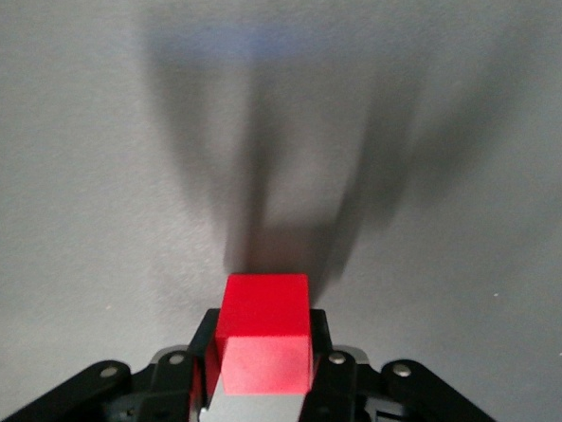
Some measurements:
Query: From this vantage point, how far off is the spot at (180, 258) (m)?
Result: Approximately 0.17 m.
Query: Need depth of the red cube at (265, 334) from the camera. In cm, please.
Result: The camera is 13 cm from the red cube at (265, 334).
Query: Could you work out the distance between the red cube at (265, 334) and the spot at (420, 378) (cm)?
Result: Close to 5 cm.
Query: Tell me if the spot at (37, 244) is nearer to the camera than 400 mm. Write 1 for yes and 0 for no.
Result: 1
